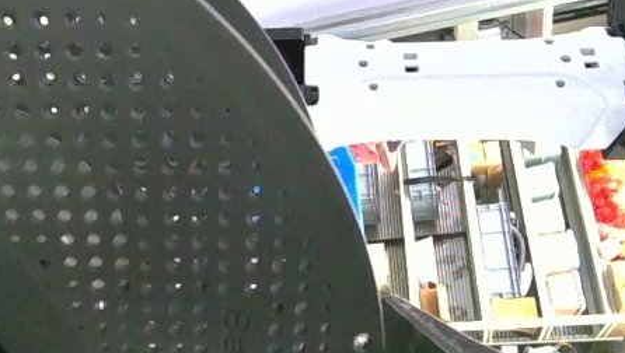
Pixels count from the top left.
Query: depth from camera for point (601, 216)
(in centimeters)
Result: Around 427.6 cm.
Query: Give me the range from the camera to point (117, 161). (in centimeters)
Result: About 9.7 cm.
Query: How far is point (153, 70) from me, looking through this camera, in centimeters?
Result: That's 9.2 cm.
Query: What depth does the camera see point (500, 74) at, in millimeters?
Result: Roughly 390 mm.
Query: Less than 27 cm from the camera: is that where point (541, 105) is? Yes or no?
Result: No
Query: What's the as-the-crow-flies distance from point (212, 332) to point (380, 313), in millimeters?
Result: That's roughly 32 mm.
